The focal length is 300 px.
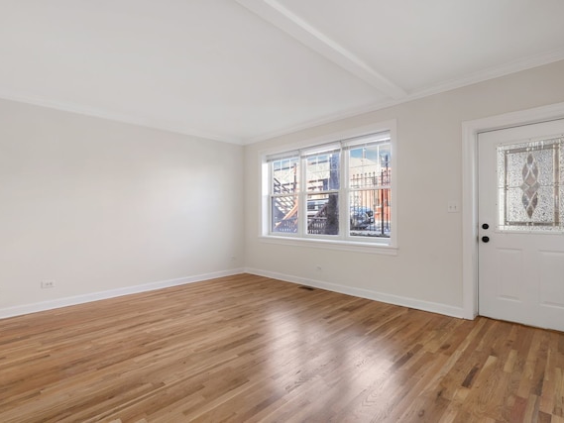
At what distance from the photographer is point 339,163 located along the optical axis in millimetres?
4735

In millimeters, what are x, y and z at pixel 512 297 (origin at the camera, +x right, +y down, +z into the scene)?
(2454, 915, 3215)

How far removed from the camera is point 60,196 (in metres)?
3.97

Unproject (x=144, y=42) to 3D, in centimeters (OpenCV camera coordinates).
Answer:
(-118, -145, 258)

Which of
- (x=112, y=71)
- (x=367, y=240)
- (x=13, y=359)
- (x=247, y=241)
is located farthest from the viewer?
(x=247, y=241)

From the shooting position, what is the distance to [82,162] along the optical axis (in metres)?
4.14

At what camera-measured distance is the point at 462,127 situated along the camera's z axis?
340 centimetres

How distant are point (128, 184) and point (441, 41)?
4.32 m

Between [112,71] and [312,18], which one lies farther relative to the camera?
[112,71]

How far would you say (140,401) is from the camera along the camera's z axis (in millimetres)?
1954

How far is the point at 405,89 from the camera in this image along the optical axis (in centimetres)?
366

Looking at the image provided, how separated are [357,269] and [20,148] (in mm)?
4619

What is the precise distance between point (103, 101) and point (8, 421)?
354cm

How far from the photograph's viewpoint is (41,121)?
12.6ft

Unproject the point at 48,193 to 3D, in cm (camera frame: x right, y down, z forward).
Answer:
(-301, -23, 388)

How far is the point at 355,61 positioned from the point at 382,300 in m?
2.95

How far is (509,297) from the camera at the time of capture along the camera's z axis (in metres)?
3.23

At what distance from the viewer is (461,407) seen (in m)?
1.88

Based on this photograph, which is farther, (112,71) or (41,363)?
(112,71)

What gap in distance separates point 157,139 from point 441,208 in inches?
168

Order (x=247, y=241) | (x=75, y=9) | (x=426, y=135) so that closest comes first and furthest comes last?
1. (x=75, y=9)
2. (x=426, y=135)
3. (x=247, y=241)

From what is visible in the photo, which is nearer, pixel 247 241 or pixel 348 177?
pixel 348 177

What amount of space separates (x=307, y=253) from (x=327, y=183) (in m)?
1.20
